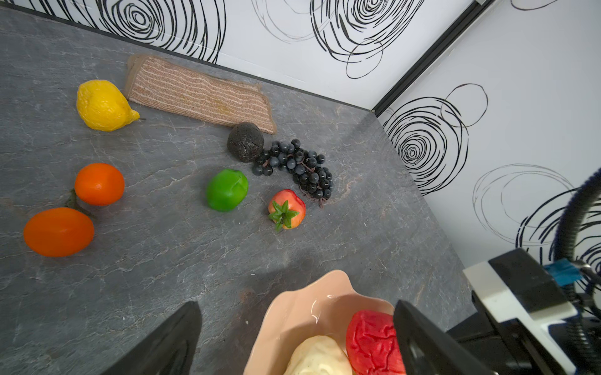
Input: Suppose someone insists the glossy green lime is not closer to the camera than the longer orange at pixel (x=58, y=232). Are they wrong or right?
Output: Right
Input: Would moving the glossy green lime rightward in the camera view bring it horizontally closer to the round orange at pixel (x=99, y=184)?
Output: No
Input: If a laser dot intended for the pebbly loose lemon fell on the waxy red strawberry at pixel (x=286, y=209), would the dot be off to the right or left of where it should be?
Output: Right
Input: If the longer orange at pixel (x=58, y=232) should be pushed away from the rough dark avocado, do the fingers go on its right or left side in the camera image?
Output: Right
Input: If this photo were rotated 180 degrees, which would then sit nearer the top edge, the longer orange at pixel (x=58, y=232) or the pebbly loose lemon?
Output: The longer orange
Input: Which way must the camera pan, right or left, for the longer orange at pixel (x=58, y=232) to arrive at the middle of the frame?
Output: Left
